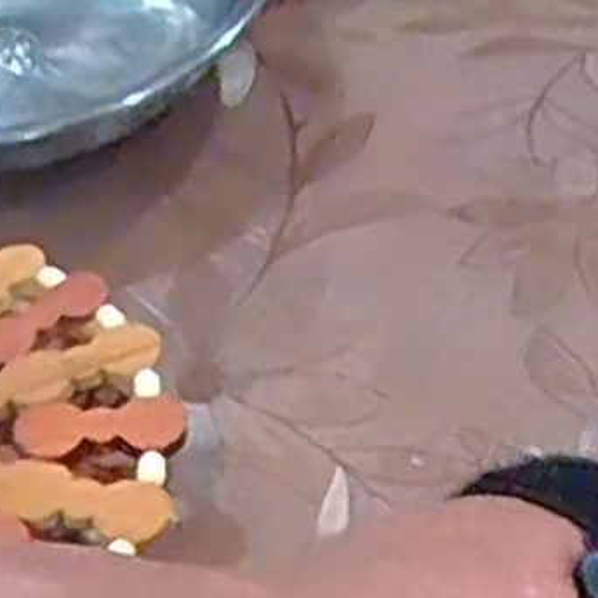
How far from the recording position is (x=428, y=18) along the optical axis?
52.5 cm

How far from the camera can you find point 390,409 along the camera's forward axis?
372 millimetres

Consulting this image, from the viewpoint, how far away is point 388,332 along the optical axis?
0.394 meters

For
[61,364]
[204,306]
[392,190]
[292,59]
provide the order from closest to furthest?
[61,364] → [204,306] → [392,190] → [292,59]

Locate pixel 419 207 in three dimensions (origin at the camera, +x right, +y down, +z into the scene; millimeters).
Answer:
(42, -31, 440)

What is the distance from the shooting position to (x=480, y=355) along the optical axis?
385mm

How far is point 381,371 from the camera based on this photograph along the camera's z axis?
0.381m

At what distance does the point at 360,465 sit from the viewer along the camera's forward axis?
359 millimetres

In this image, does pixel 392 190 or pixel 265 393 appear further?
pixel 392 190

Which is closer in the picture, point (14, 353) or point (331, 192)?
point (14, 353)

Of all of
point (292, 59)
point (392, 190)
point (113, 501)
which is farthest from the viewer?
point (292, 59)

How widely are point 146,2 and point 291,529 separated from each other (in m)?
0.270

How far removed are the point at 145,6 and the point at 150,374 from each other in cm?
23.6

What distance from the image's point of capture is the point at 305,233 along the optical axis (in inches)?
17.05

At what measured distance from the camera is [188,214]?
44.4 centimetres

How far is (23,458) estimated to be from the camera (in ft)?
1.073

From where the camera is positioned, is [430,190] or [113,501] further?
[430,190]

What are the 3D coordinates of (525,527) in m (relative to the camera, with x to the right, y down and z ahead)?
(0.040, 0.040, 0.225)

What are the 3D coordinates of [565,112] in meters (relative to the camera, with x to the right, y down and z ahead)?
(0.101, -0.070, 0.474)

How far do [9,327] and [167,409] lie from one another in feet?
0.179

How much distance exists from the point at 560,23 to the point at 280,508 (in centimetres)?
27.1

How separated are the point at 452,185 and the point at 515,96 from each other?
0.061 m

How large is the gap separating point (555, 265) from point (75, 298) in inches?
5.98
